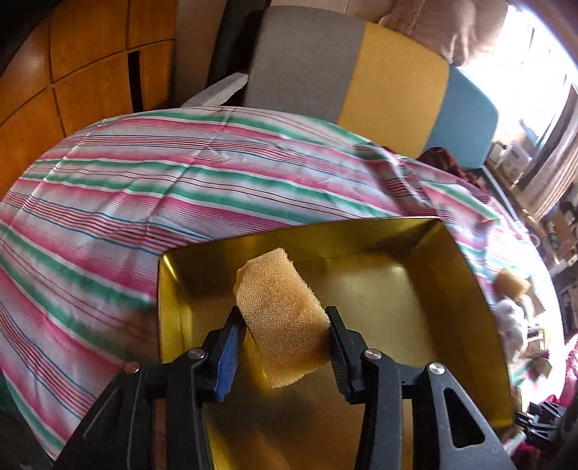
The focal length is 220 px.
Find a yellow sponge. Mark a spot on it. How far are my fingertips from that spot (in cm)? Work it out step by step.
Where the fingertips would meet: pixel (283, 309), depth ~ 13.1 cm
Yellow sponge: pixel (288, 322), depth ~ 9.8 cm
Forward = object depth - fingertip depth = 9.8 - 13.1 = -3.3 cm
Right of the fingertips ~ 0.2 cm
Down from the fingertips ~ -0.2 cm
Total distance = sqrt(forward**2 + right**2 + down**2) = sqrt((-3.3)**2 + 0.2**2 + (-0.2)**2) = 3.3 cm
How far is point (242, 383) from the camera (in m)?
0.14
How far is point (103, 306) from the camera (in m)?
0.14
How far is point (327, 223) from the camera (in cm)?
16.4
